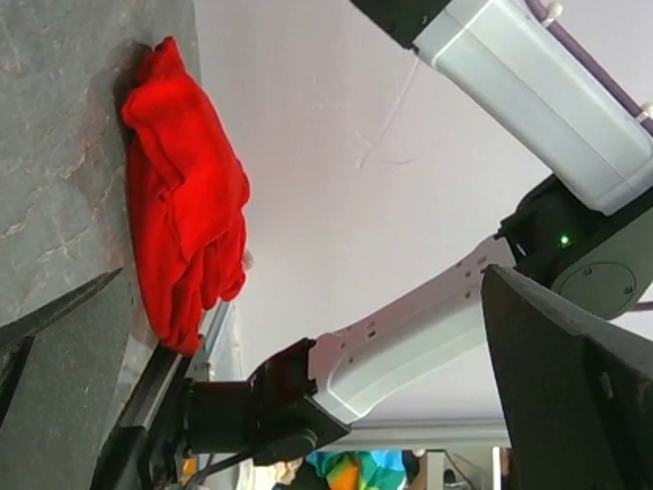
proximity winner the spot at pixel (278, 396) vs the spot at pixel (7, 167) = the spot at pixel (7, 167)
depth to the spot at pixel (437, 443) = 90.0 cm
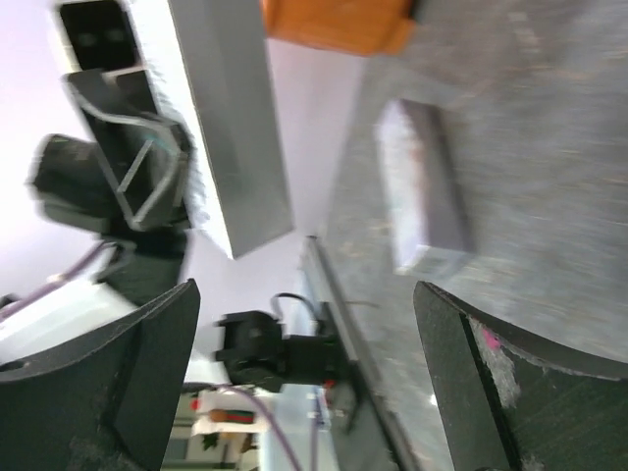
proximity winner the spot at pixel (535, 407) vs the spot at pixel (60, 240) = the spot at pixel (535, 407)
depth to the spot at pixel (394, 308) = 37.9 cm
